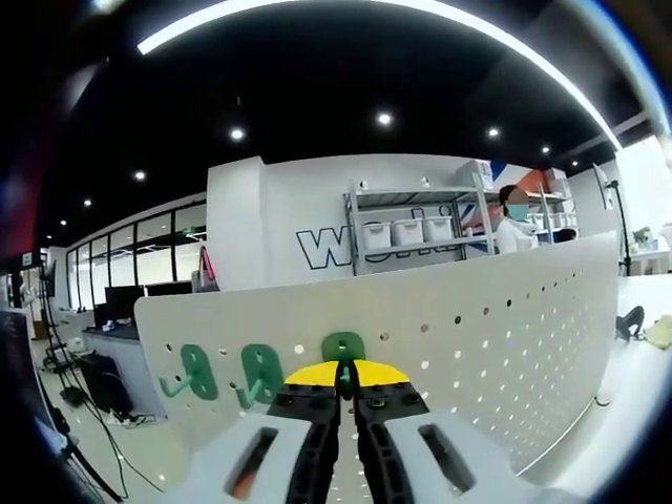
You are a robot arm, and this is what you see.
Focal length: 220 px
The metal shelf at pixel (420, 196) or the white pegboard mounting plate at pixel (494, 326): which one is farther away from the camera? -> The metal shelf is deeper.
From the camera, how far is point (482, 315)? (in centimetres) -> Roughly 12.9 centimetres from the viewpoint.
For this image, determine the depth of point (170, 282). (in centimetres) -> Depth: 250.0 centimetres.
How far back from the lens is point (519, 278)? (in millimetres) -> I'd say 133 millimetres.
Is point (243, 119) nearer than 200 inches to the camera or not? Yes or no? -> Yes.
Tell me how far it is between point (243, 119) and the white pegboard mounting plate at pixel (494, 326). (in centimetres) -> About 293.8 centimetres.
